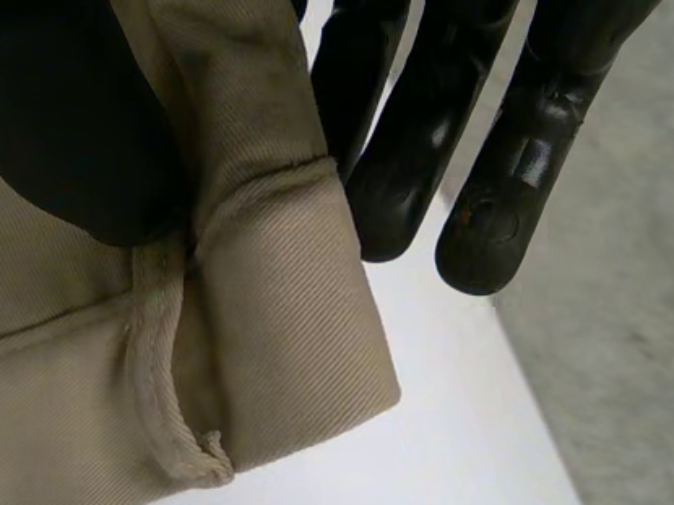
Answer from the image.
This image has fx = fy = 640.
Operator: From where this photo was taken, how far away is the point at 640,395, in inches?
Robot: It's about 23.5 inches away.
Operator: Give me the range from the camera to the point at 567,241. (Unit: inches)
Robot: That's 23.7 inches.
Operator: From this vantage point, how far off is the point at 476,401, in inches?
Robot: Maybe 19.8 inches.
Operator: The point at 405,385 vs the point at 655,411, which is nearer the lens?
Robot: Closer: the point at 405,385
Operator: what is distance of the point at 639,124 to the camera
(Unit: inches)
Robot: Depth: 22.2 inches.
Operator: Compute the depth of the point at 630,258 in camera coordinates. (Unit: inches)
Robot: Roughly 22.9 inches from the viewpoint.
